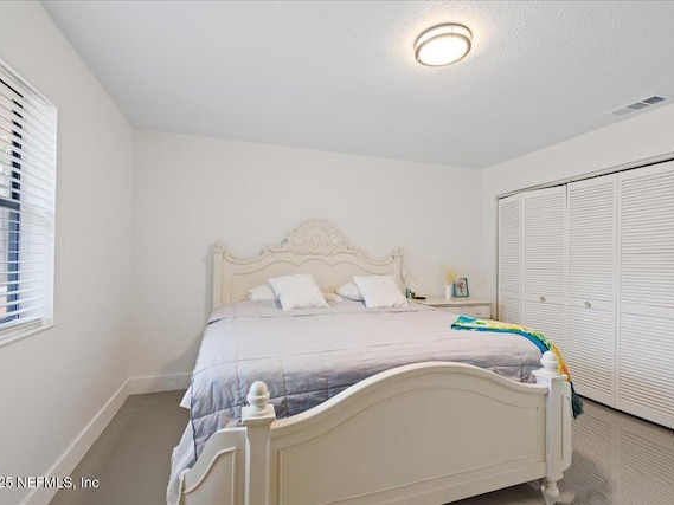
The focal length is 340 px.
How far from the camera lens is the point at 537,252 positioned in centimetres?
350

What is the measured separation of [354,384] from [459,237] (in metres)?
3.19

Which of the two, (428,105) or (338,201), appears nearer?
(428,105)

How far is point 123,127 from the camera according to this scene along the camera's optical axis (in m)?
2.86

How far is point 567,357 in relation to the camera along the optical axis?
3178 mm

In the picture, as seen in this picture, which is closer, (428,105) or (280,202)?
(428,105)

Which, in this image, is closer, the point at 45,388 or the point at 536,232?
the point at 45,388

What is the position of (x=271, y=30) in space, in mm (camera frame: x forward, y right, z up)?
(1748, -326, 1126)

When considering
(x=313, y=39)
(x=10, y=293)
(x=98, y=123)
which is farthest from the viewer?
(x=98, y=123)

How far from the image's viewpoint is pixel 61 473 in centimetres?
183

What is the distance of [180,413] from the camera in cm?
268

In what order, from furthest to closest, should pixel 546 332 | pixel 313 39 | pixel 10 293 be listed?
pixel 546 332 → pixel 313 39 → pixel 10 293

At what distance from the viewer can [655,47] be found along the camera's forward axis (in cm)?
177

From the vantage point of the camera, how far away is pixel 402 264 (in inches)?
153

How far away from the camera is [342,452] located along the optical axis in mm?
1374

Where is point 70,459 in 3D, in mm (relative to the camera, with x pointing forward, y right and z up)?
(1928, -1455, -1135)

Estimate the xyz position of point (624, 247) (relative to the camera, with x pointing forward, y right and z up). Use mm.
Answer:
(2712, 2335, 39)

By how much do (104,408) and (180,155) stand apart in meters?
2.16

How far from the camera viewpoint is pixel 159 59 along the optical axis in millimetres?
2045

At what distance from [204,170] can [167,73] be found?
120 cm

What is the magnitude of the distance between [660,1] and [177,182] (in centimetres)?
344

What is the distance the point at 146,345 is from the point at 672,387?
13.7 ft

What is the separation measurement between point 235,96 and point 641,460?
139 inches
